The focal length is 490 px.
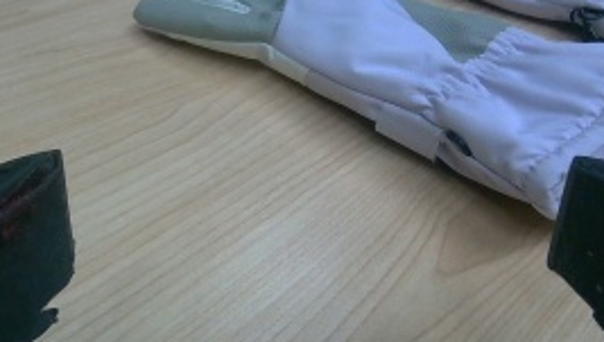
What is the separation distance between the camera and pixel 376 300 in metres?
0.151

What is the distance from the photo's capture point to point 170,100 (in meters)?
0.225

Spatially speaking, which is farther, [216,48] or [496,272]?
[216,48]

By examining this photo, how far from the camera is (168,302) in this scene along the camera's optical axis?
0.471 ft

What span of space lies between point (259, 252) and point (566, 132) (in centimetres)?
11.1

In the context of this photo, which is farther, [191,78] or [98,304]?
[191,78]

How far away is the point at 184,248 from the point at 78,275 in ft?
0.111

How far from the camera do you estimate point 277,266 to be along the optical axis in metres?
0.157

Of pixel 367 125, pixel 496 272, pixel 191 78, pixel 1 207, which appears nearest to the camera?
pixel 1 207

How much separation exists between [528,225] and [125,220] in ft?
0.466

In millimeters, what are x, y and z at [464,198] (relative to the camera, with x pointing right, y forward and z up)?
(60, 189, -10)

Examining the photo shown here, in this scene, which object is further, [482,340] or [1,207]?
[482,340]

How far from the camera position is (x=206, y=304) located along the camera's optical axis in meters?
0.144

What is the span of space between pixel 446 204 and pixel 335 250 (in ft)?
0.160

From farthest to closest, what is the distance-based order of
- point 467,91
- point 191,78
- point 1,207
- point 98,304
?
point 191,78
point 467,91
point 98,304
point 1,207

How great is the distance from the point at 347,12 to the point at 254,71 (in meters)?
0.060

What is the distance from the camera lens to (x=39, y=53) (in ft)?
0.818

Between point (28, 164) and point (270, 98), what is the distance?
16.0 centimetres

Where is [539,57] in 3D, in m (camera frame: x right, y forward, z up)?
(0.091, 0.194, 0.044)

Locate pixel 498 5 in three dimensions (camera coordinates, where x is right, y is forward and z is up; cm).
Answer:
(12.8, 32.8, 10.9)

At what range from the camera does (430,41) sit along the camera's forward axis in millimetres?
200

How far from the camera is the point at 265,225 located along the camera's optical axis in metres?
0.170

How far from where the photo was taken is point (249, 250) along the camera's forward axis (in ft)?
0.529
